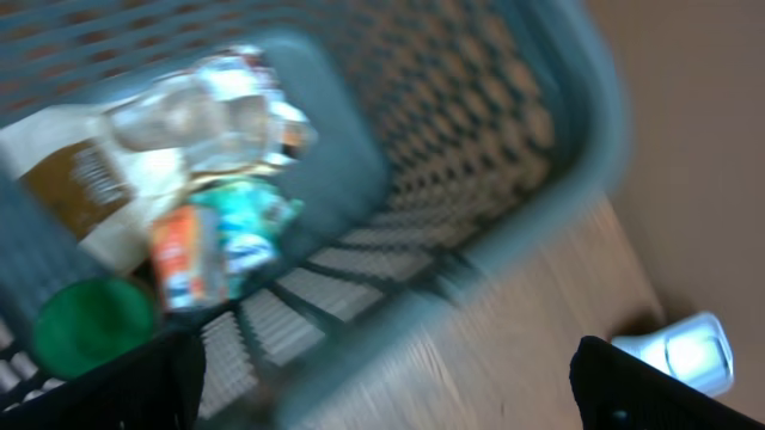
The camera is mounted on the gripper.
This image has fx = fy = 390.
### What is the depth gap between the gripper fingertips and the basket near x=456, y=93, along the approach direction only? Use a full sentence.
The gripper's remaining advance to be level with the basket is 9.7 inches.

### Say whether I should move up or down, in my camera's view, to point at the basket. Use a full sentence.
For the jaws to point directly at the basket, the camera frame direction is up.

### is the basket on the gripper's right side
Yes

